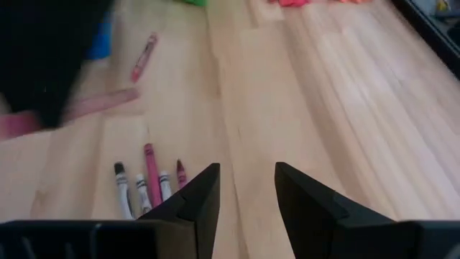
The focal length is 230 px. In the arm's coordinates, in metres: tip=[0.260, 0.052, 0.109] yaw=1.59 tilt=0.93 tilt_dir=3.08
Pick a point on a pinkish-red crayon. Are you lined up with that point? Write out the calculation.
Pinkish-red crayon: pixel (181, 171)
Where the gripper would land if lowered straight down: (224, 223)
Offset right in the image ≈ -0.044 m
Offset up in the image ≈ 0.046 m
Image right, in the arm's axes = (cos(yaw), sin(yaw)) = (cos(1.59), sin(1.59)) = (-0.019, 1.000)
Image up, in the arm's axes = (-sin(yaw), cos(yaw)) = (-1.000, -0.019)
Move = offset right × image right + offset up × image up = -0.044 × (-0.019, 1.000) + 0.046 × (-1.000, -0.019) = (-0.045, -0.045) m
New position = tip + move = (0.260, 0.052) + (-0.045, -0.045) = (0.215, 0.007) m
Length of the move = √((-0.045)² + (-0.045)²) = 0.064 m
Lined up (within 0.02 m)? 0.064 ≥ 0.02, so no
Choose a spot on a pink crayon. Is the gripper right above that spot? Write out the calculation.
Pink crayon: pixel (152, 171)
Where the gripper would land if lowered straight down: (224, 223)
Offset right in the image ≈ -0.071 m
Offset up in the image ≈ 0.044 m
Image right, in the arm's axes = (cos(yaw), sin(yaw)) = (cos(1.59), sin(1.59)) = (-0.019, 1.000)
Image up, in the arm's axes = (-sin(yaw), cos(yaw)) = (-1.000, -0.019)
Move = offset right × image right + offset up × image up = -0.071 × (-0.019, 1.000) + 0.044 × (-1.000, -0.019) = (-0.043, -0.072) m
New position = tip + move = (0.260, 0.052) + (-0.043, -0.072) = (0.217, -0.020) m
Length of the move = √((-0.043)² + (-0.072)²) = 0.084 m
Lined up (within 0.02 m)? 0.084 ≥ 0.02, so no
